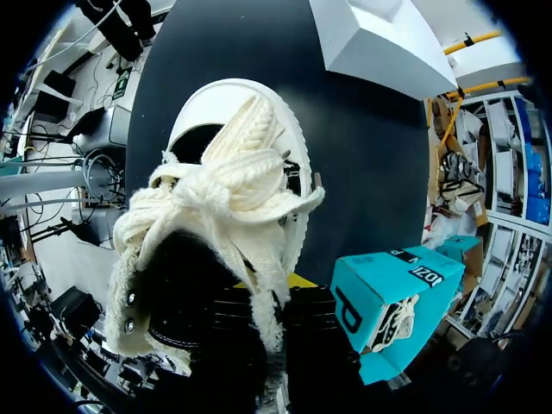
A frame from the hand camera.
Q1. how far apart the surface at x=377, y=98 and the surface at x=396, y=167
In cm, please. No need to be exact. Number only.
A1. 16

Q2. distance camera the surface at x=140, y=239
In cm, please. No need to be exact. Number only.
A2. 6

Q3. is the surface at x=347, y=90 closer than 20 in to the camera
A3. yep

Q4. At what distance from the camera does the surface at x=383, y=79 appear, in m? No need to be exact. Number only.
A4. 0.27

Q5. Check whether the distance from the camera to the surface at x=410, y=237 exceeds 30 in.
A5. nope

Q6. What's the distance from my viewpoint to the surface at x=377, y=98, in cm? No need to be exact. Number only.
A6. 30

